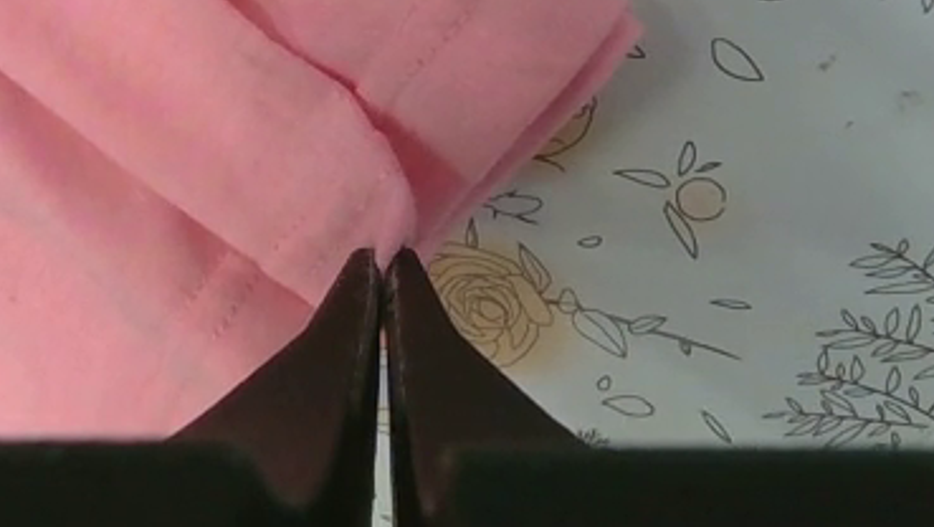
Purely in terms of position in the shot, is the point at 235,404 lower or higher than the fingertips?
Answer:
The point at 235,404 is lower in the shot.
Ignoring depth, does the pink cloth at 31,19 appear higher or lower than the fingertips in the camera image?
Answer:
In the camera image, the pink cloth at 31,19 appears higher than the fingertips.
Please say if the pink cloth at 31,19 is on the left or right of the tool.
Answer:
Left, that's it.
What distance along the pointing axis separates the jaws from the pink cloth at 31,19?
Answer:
Approximately 1.3in.
